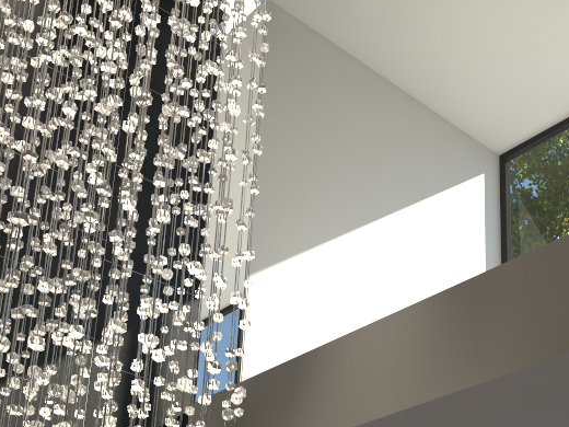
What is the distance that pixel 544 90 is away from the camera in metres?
7.09

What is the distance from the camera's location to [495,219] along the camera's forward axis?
7.41 meters

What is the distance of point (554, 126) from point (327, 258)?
95.1 inches

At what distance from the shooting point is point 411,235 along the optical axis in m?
6.67

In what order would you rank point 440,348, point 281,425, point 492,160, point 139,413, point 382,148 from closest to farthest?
point 139,413
point 440,348
point 281,425
point 382,148
point 492,160

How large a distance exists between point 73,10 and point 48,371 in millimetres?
2500

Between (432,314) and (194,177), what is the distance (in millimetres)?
1188

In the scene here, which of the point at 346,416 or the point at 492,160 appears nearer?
the point at 346,416

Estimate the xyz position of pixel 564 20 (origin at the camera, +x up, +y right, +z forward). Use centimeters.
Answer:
(123, 183, 652)

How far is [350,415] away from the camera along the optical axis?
14.2 ft

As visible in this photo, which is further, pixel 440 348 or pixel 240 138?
pixel 240 138

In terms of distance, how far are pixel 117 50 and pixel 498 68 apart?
12.6 feet

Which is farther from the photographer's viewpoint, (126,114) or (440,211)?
(440,211)

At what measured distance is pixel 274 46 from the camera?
255 inches

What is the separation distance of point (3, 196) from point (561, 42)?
4.31m

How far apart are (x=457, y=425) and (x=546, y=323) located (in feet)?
2.71

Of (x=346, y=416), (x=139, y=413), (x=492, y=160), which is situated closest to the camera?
(x=139, y=413)

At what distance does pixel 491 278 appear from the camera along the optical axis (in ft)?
13.0

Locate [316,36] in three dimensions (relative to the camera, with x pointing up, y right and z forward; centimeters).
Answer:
(113, 23, 680)

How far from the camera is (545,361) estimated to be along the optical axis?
3.54 meters

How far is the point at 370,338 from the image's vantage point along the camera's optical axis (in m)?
4.45

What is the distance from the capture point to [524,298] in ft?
12.3

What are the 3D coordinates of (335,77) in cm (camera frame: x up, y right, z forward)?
(88, 35, 677)
